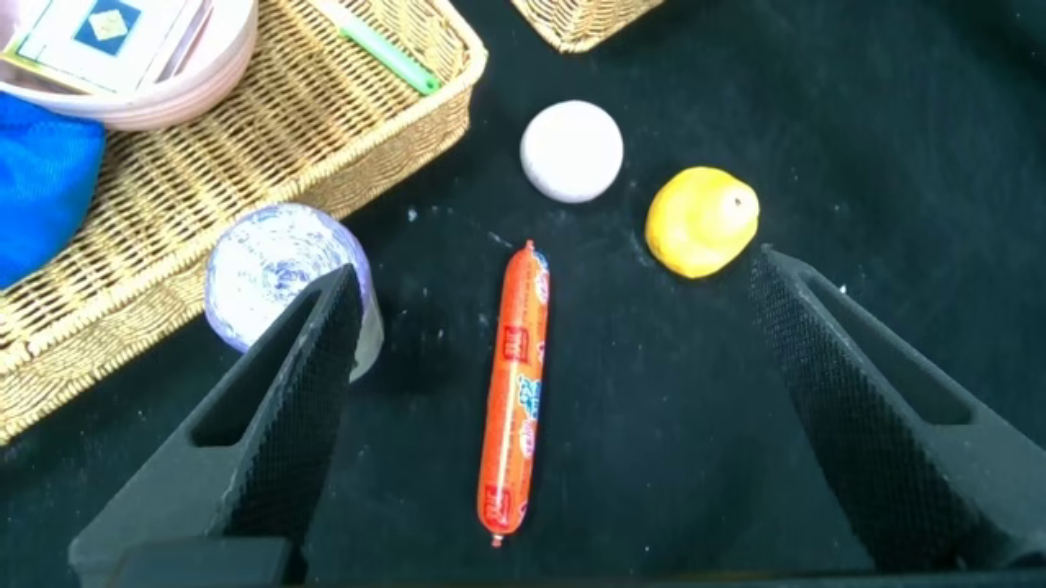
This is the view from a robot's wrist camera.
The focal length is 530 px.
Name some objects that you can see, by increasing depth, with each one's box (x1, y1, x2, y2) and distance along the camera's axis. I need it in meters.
1. blue cloth: [0, 93, 105, 289], 0.242 m
2. pink bowl: [0, 0, 258, 131], 0.272 m
3. orange sausage: [477, 240, 549, 547], 0.285 m
4. yellow lemon: [646, 167, 760, 279], 0.323 m
5. white ball: [521, 101, 623, 203], 0.334 m
6. wicker basket: [0, 0, 487, 444], 0.341 m
7. green plastic stick: [315, 0, 441, 95], 0.351 m

